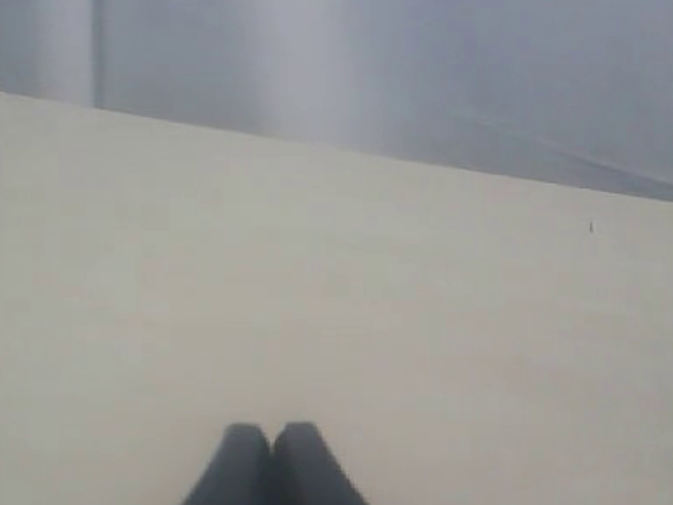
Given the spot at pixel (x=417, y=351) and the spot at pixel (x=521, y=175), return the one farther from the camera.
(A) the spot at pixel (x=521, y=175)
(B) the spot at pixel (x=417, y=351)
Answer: A
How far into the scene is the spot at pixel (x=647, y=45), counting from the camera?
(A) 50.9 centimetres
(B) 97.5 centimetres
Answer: B
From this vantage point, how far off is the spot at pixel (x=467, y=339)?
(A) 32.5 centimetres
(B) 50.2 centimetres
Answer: B
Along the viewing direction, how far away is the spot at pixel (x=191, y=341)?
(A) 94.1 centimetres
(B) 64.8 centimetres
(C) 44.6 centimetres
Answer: C
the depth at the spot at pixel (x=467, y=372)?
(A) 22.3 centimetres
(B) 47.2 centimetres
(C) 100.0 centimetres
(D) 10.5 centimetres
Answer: B
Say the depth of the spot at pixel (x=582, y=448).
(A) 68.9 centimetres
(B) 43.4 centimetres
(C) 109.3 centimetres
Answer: B
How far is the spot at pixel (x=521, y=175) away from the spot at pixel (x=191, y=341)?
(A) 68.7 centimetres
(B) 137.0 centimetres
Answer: A
